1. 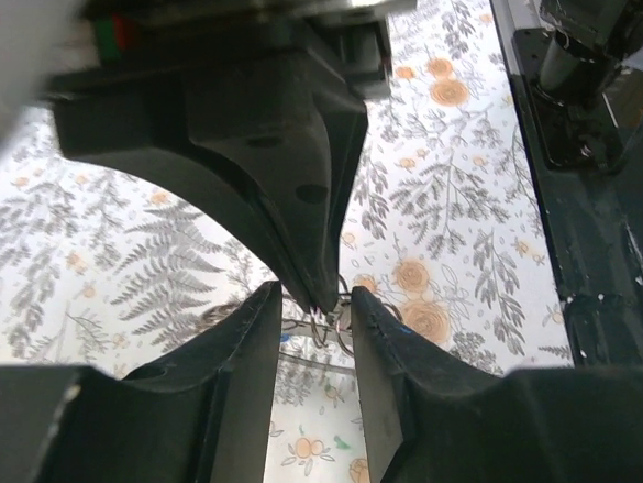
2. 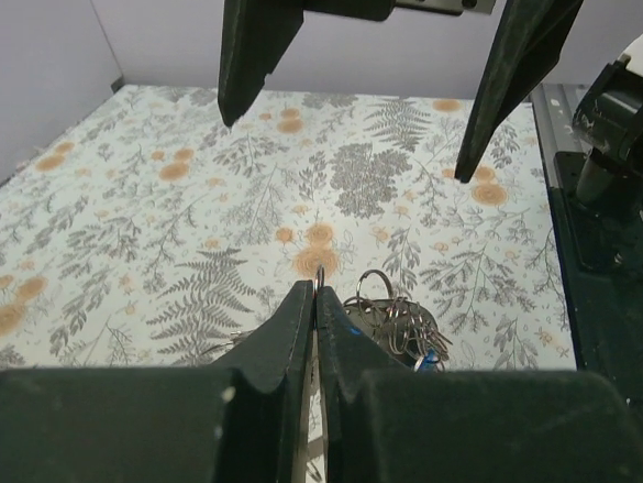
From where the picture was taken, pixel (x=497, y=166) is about 53.6 cm away.
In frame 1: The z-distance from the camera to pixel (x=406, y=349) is 8.8 cm.
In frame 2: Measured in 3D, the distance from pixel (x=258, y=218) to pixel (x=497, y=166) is 30.4 cm.
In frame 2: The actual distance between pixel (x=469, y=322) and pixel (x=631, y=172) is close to 21.2 cm.
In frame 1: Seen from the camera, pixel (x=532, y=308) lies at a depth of 33.9 cm.
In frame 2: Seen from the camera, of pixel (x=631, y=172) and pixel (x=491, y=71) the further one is pixel (x=631, y=172).
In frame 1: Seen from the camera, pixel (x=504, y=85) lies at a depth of 45.9 cm.
